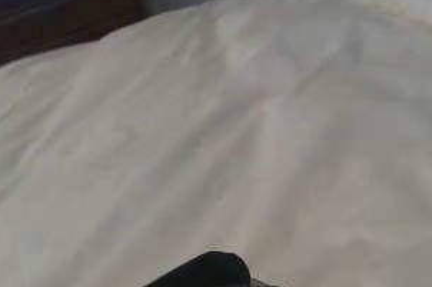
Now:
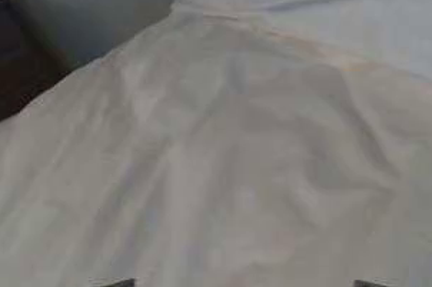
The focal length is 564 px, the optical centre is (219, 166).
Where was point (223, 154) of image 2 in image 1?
[331, 118]
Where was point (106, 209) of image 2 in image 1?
[182, 145]
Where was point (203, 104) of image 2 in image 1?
[312, 64]
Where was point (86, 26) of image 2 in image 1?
out of view
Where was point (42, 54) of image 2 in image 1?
out of view
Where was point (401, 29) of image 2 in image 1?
out of view
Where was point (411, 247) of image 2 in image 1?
out of view
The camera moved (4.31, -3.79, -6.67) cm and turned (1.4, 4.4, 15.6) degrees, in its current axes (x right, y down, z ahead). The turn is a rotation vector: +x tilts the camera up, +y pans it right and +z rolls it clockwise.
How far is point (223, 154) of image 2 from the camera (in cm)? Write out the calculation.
Match in image 1: (331, 118)
Lens distortion: small
Corrected for the turn = (331, 118) rotated by (-1.4, -4.4, -15.6) degrees = (272, 110)
Parallax in x = 272 - 223 = 49 px
Pixels from centre = 272 - 219 = 53 px
Depth = (focal length * move right - pixels from centre * move ahead) / parallax = (564 * 4.31 - 53 * (-6.67)) / 49 = (2430.84 - (-353.51)) / 49 = 2784.35 / 49 = 56.8 cm
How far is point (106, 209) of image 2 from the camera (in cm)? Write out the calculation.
Match in image 1: (182, 145)
Lens distortion: small
Corrected for the turn = (182, 145) rotated by (-1.4, -4.4, -15.6) degrees = (136, 175)
Parallax in y = 175 - 209 = -34 px
Pixels from centre = 175 - 166 = 9 px
Depth = (focal length * move down - pixels from centre * move ahead) / parallax = (564 * (-3.79) - 9 * (-6.67)) / (-34) = (-2137.56 - (-60.03)) / (-34) = -2077.53 / (-34) = 61.1 cm
